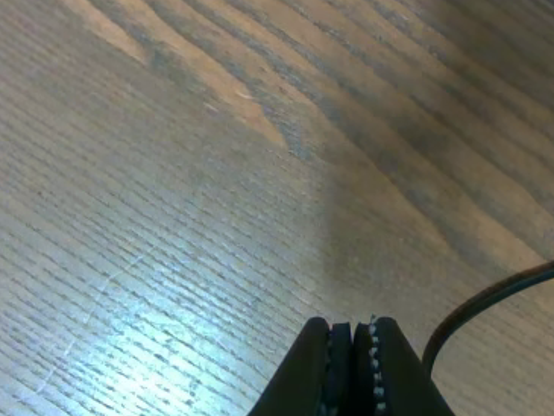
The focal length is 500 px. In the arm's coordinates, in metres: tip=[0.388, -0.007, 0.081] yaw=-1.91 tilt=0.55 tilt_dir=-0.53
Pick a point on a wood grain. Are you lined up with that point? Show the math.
Wood grain: at (252, 113)
Spot straight below the gripper: (322, 281)
Gap right in the picture ~ -0.027 m
Gap up in the picture ~ 0.062 m
Picture right, in the arm's axes = (cos(yaw), sin(yaw)) = (cos(-1.91), sin(-1.91)) = (-0.333, -0.943)
Picture up, in the arm's axes = (-sin(yaw), cos(yaw)) = (0.943, -0.333)
Move = gap right * picture right + gap up * picture up = -0.027 * (-0.333, -0.943) + 0.062 * (0.943, -0.333) = (0.067, 0.005) m
Target = tip + move = (0.388, -0.007) + (0.067, 0.005) = (0.455, -0.002) m
Distance to move = sqrt(0.067**2 + 0.005**2) = 0.067 m
Lined up (within 0.02 m)? 0.067 >= 0.02, so no
